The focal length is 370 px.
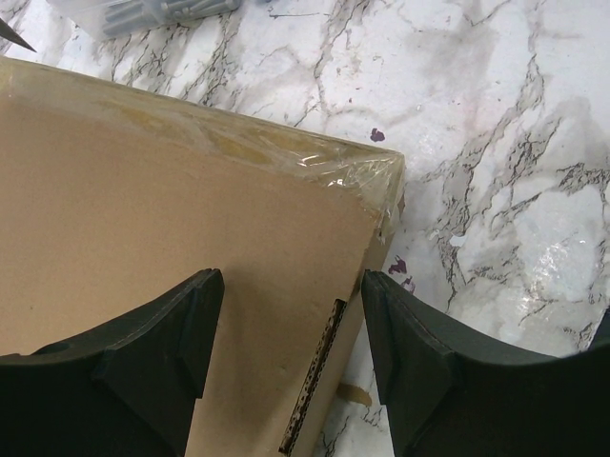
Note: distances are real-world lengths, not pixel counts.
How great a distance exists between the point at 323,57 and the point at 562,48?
0.452 feet

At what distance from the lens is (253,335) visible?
0.149 meters

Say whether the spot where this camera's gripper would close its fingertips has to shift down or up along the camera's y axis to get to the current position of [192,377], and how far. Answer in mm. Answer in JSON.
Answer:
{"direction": "down", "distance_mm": 25}

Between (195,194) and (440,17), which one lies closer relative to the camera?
(195,194)

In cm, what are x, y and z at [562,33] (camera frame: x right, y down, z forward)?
(14.4, -11.3, 20.8)

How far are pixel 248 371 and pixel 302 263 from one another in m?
0.048

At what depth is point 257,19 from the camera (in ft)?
0.868

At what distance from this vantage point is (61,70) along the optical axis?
0.208m

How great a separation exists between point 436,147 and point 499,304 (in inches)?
3.59

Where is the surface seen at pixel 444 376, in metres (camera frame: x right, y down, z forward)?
(0.024, 0.025, 0.065)

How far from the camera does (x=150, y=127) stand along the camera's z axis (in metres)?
0.186

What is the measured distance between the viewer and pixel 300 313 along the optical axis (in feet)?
0.485

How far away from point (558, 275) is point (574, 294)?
1.1 cm

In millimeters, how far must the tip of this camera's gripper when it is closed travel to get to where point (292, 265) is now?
7

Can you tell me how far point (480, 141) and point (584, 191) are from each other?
5.7 cm

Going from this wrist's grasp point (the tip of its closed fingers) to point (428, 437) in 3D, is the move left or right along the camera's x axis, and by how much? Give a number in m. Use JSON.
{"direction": "right", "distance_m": 0.031}

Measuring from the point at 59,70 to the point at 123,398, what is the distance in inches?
8.35

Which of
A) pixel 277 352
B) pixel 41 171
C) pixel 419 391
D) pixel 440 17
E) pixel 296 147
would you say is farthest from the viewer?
pixel 440 17

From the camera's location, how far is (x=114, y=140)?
0.188 meters

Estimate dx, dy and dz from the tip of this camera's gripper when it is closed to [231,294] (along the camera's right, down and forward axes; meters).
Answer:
(-0.025, 0.007, 0.007)

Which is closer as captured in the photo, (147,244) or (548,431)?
(548,431)

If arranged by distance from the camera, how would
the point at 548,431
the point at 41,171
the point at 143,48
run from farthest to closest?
the point at 143,48, the point at 41,171, the point at 548,431

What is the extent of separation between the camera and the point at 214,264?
160 millimetres

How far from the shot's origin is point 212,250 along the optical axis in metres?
0.162

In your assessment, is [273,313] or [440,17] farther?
[440,17]

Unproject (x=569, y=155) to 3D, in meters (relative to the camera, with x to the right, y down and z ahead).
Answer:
(0.136, -0.040, 0.193)

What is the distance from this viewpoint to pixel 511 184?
0.196 m
